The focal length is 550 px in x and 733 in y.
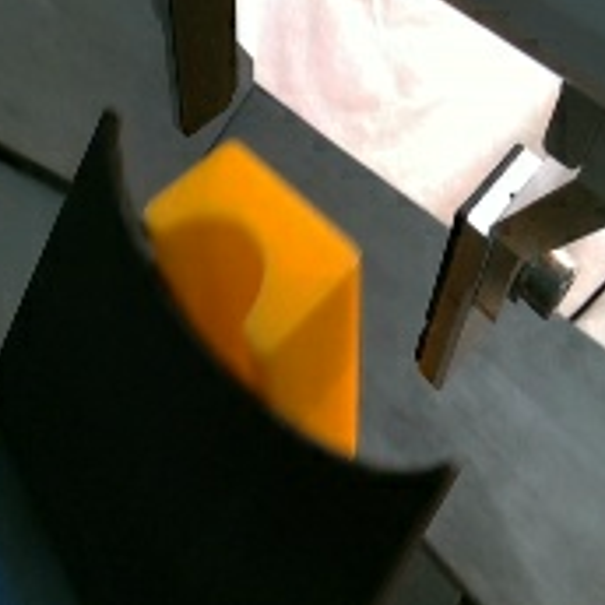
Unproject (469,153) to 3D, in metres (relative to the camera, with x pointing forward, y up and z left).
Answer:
(0.610, 0.121, -0.181)

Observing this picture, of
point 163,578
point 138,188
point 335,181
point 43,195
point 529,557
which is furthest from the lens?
point 335,181

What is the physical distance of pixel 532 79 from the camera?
597 mm

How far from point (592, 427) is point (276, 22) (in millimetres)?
603

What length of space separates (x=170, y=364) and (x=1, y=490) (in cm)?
5.5

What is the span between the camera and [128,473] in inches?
5.02

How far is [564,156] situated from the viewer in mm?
96

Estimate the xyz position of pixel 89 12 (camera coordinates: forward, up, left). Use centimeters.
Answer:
(41.6, 16.7, 16.3)

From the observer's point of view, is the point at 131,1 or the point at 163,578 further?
the point at 131,1

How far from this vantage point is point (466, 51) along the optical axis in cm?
65.1

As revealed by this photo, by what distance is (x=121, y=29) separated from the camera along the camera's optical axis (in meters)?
0.44

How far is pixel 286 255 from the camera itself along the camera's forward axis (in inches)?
4.78

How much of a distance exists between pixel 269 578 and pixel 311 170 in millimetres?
434

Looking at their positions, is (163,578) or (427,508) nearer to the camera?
(427,508)

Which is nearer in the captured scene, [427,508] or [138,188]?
[427,508]

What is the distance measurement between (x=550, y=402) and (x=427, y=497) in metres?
0.32

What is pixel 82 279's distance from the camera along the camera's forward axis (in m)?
0.15

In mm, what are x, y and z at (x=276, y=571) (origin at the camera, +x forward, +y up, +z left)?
(105, -39, 5)

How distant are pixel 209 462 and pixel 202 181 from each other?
0.05 m

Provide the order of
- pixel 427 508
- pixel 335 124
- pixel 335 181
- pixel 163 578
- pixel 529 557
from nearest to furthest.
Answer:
pixel 427 508
pixel 163 578
pixel 529 557
pixel 335 181
pixel 335 124

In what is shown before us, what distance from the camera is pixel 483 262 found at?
0.11 meters

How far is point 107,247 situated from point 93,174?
0.061ft

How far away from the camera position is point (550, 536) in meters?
0.32
